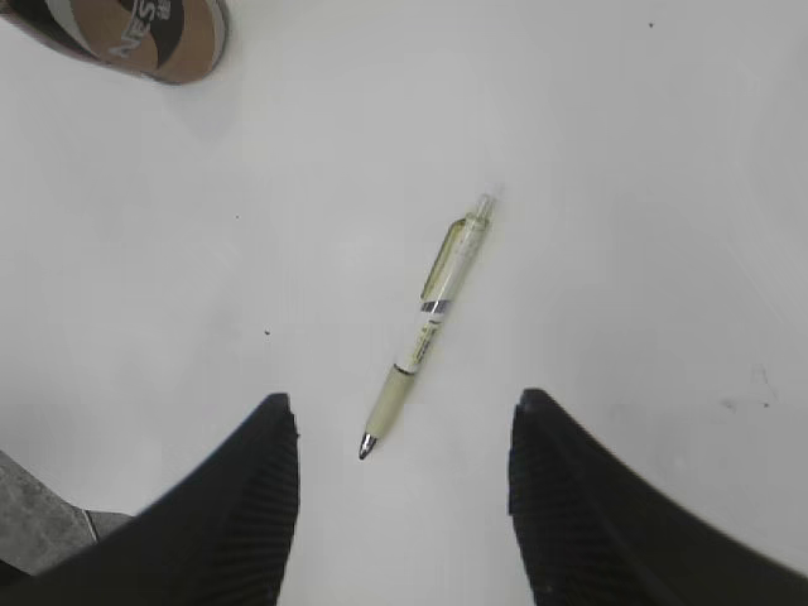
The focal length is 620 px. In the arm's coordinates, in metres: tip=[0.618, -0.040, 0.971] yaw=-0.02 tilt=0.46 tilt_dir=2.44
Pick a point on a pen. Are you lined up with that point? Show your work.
Pen: pixel (427, 325)
Spot straight below the gripper: (530, 281)
Error right in the image: about -0.047 m
Error up in the image: about -0.022 m
Image right, in the arm's axes = (cos(yaw), sin(yaw)) = (cos(-0.02), sin(-0.02)) = (1.000, -0.020)
Image up, in the arm's axes = (-sin(yaw), cos(yaw)) = (0.020, 1.000)
Move = error right * image right + error up * image up = -0.047 * (1.000, -0.020) + (-0.022) * (0.020, 1.000) = (-0.047, -0.021) m
Target = tip + move = (0.618, -0.040) + (-0.047, -0.021) = (0.571, -0.061) m
Distance to move = sqrt((-0.047)^2 + (-0.021)^2) = 0.051 m
Lined up (within 0.02 m)? 0.051 >= 0.02, so no
